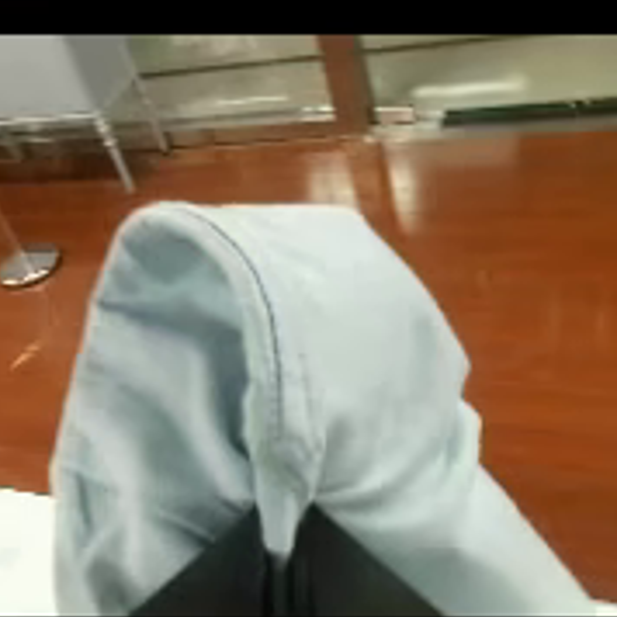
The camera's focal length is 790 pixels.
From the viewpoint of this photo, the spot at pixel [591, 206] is 107.0 cm away.
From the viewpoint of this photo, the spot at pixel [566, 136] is 121.5 cm away.
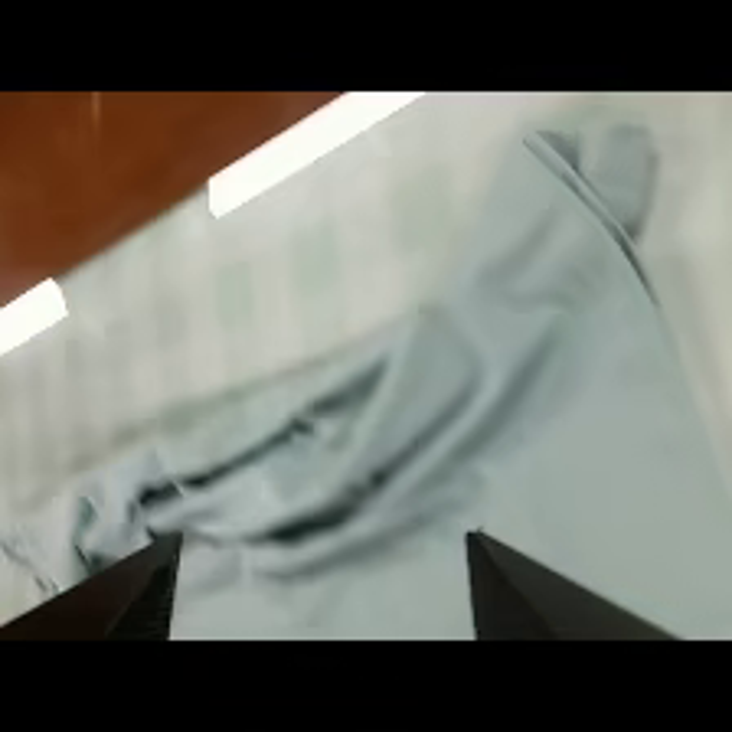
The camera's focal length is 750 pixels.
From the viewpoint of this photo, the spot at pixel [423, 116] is 36.4 cm away.
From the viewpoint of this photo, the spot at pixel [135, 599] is 15.6 cm away.
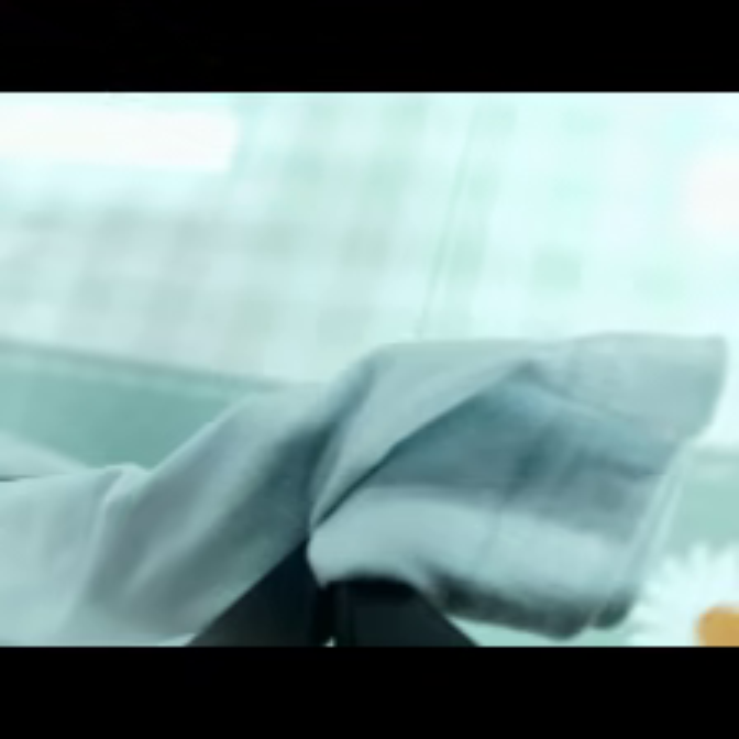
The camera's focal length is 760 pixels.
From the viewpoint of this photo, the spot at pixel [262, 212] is 66.7 cm away.
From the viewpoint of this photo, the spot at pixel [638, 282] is 57.7 cm away.
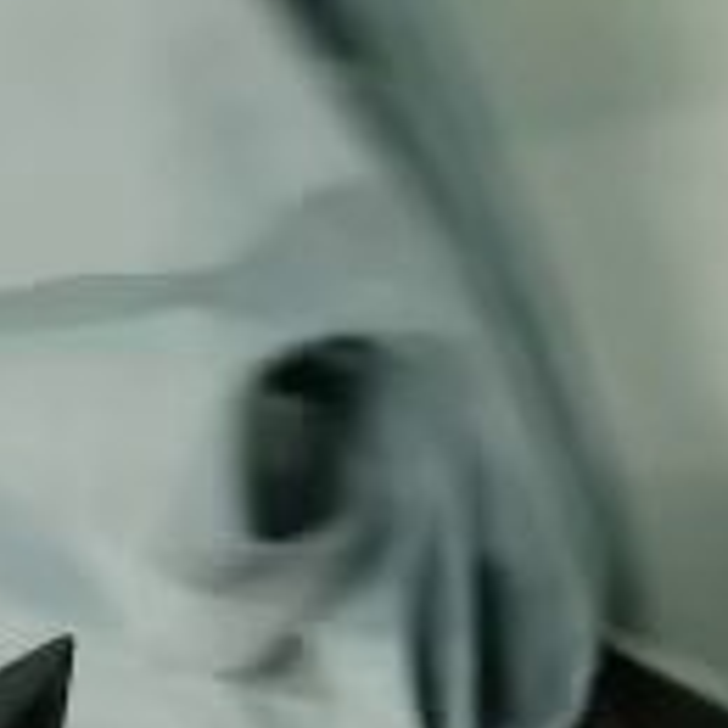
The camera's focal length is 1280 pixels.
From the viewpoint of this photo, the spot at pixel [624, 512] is 16.3 cm away.
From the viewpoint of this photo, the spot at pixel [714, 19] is 12.6 cm away.
